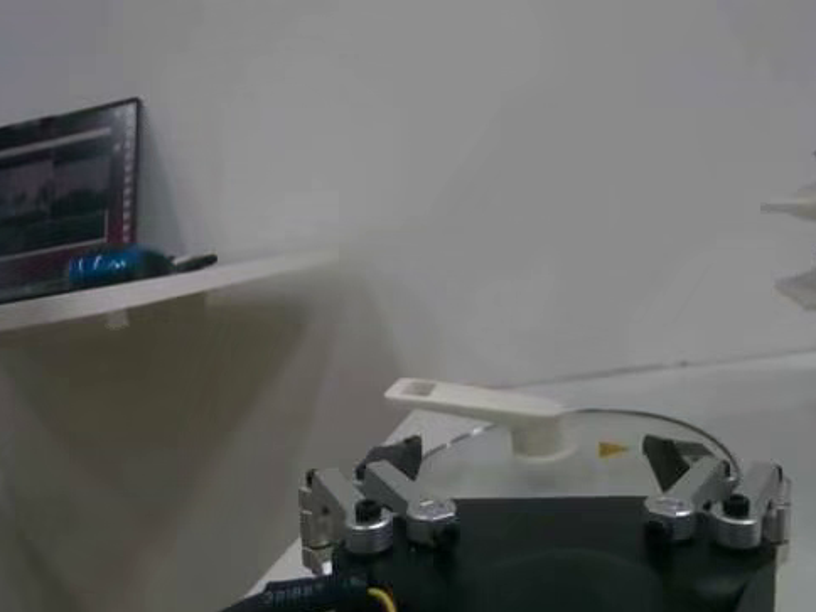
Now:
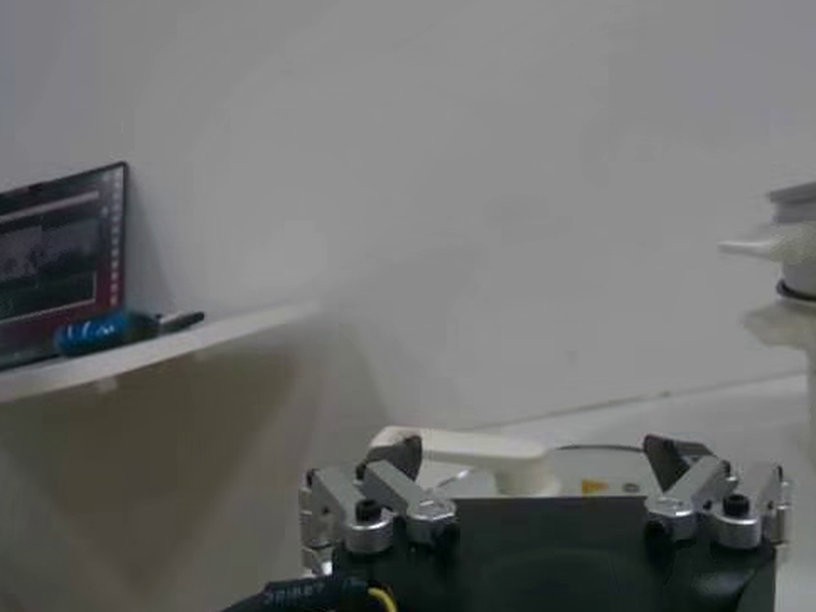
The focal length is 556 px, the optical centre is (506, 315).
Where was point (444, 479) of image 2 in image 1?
[457, 435]
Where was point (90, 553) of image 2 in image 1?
[99, 493]
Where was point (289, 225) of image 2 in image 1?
[305, 170]
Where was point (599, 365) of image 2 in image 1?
[617, 330]
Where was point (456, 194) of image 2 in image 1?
[478, 146]
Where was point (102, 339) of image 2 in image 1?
[113, 273]
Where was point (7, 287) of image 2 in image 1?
[18, 222]
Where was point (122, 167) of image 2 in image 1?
[134, 103]
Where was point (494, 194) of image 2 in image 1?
[519, 148]
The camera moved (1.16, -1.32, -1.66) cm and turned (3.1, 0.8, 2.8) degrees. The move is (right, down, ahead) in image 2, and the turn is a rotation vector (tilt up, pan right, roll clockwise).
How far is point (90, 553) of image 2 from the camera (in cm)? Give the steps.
In image 1: (99, 493)
Lens distortion: small
With the camera's turn undone = (99, 493) rotated by (-3.1, -0.8, -2.8) degrees = (89, 550)
Parallax in y = 550 − 553 = -3 px, too small to triangulate
Estimated depth ≈ 83.5 cm
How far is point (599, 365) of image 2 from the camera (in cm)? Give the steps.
In image 1: (617, 330)
Lens distortion: small
With the camera's turn undone = (617, 330) rotated by (-3.1, -0.8, -2.8) degrees = (611, 355)
Parallax in x = 611 − 599 = 12 px
Pixels from centre = 611 − 506 = 105 px
Depth = (focal length × move right − pixels from centre × move ahead) / parallax = (556 × 1.16 − 105 × (-1.66)) / 12 = (644.96 − (-174.3)) / 12 = 819.26 / 12 = 68.3 cm
